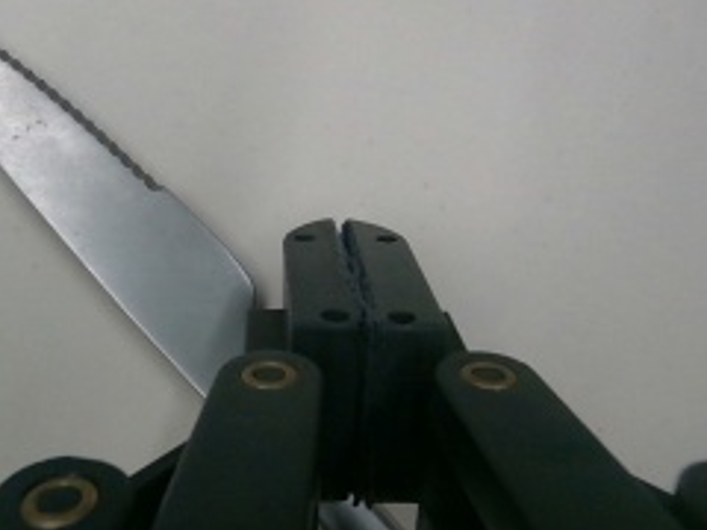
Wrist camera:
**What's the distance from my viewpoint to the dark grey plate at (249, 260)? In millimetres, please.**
dark grey plate not visible

**What's the camera depth reading for pixel (284, 1)? In millimetres, please.**
130 mm

**At which pixel can you see a table knife, and how far away, in millimetres?**
(69, 189), 115 mm

